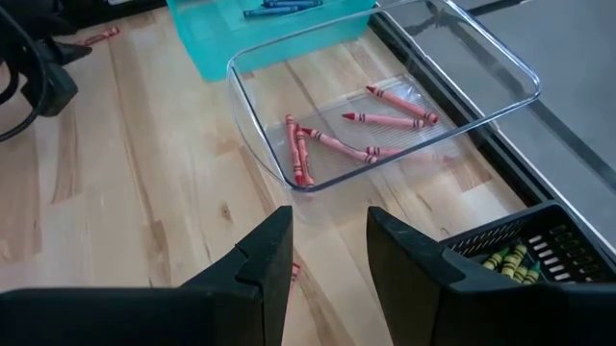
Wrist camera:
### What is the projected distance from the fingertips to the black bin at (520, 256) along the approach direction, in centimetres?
13.7

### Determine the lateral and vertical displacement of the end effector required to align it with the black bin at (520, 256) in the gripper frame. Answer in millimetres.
right 181, then down 113

